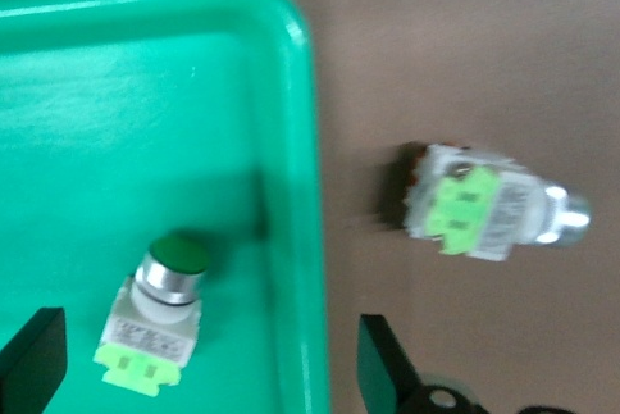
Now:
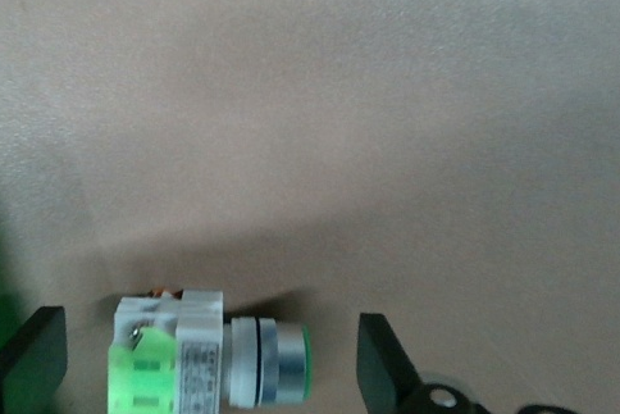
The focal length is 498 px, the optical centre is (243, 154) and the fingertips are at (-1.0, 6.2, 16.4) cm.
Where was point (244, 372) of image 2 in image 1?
[533, 216]
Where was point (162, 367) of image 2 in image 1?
[480, 199]
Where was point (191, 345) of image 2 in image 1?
[511, 185]
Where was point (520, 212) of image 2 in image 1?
out of view
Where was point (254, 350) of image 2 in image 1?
[544, 202]
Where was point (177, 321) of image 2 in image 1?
[494, 166]
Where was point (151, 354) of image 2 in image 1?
[477, 188]
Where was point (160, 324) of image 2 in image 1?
[482, 167]
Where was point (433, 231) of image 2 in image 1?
out of view
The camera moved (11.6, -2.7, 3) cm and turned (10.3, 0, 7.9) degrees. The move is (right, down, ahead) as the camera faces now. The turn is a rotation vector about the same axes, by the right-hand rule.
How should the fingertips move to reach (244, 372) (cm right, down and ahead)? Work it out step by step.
In image 1: (533, 216)
Lens distortion: small
Corrected for the turn = (533, 216) rotated by (-10.3, 0, -7.9) degrees = (555, 267)
Shift in x = 555 - 244 = 311 px
Pixels from centre = 555 - 243 = 312 px
Depth = (focal length · move right - pixels from centre · move ahead) / shift = (498 · 11.6 - 312 · 3) / 311 = (5776.8 - 936) / 311 = 4840.8 / 311 = 15.6 cm
Right of the camera = (x - centre x) · depth / focal length = (244 - 243) · 15.6 / 498 = 0.0 cm
Down from the camera = (y - centre y) · depth / focal length = (372 - 154) · 15.6 / 498 = 6.8 cm
From the fingertips = (right, down, depth) - fingertips = (0.0, 6.8, 15.6) - (-1.0, 6.2, 16.4) = (1.0, 0.6, -0.8) cm
Between the fingers? yes
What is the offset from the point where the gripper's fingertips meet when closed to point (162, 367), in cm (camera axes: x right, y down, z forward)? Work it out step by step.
In image 1: (480, 199)
Lens distortion: small
Corrected for the turn = (480, 199) rotated by (-10.3, 0, -7.9) degrees = (497, 257)
Shift in x = 497 - 162 = 335 px
Pixels from centre = 497 - 243 = 254 px
Depth = (focal length · move right - pixels from centre · move ahead) / shift = (498 · 11.6 - 254 · 3) / 335 = (5776.8 - 762) / 335 = 5014.8 / 335 = 15.0 cm
Right of the camera = (x - centre x) · depth / focal length = (162 - 243) · 15.0 / 498 = -2.4 cm
Down from the camera = (y - centre y) · depth / focal length = (367 - 154) · 15.0 / 498 = 6.4 cm
From the fingertips = (right, down, depth) - fingertips = (-2.4, 6.4, 15.0) - (-1.0, 6.2, 16.4) = (-1.4, 0.2, -1.4) cm
Between the fingers? yes
